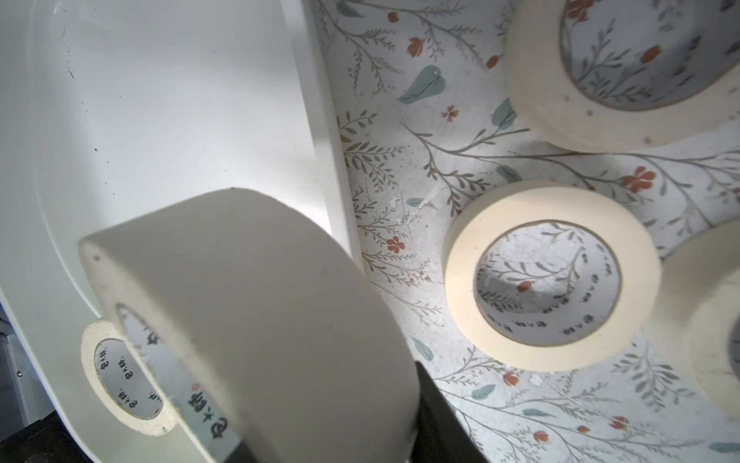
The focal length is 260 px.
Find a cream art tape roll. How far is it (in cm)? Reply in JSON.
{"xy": [553, 262], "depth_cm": 18.9}
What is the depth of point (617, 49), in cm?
15.4
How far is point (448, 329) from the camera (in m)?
0.222
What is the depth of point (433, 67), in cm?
18.1
